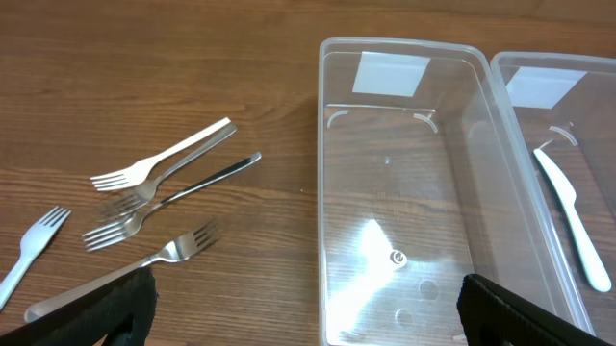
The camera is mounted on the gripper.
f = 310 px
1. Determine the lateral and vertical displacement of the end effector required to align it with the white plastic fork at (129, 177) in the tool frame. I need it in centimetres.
20.3 to the left / 8.6 down
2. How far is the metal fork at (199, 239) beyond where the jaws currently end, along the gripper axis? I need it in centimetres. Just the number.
19.0
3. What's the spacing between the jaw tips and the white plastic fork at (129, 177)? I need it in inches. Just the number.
12.9
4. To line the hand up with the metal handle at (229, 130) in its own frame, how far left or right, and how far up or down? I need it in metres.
0.100 to the left / 0.051 down
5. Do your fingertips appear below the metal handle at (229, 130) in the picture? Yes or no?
Yes
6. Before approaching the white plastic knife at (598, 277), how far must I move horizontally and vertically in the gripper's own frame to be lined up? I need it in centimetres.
30.1 to the right / 16.6 down
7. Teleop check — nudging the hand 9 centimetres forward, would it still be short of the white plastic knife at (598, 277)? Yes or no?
Yes
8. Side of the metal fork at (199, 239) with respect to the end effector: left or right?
left
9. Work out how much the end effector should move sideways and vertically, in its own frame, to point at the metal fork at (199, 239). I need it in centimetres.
11.3 to the left / 13.2 down
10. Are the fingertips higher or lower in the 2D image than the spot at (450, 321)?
Higher
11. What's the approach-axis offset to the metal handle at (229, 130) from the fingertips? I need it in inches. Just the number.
12.1
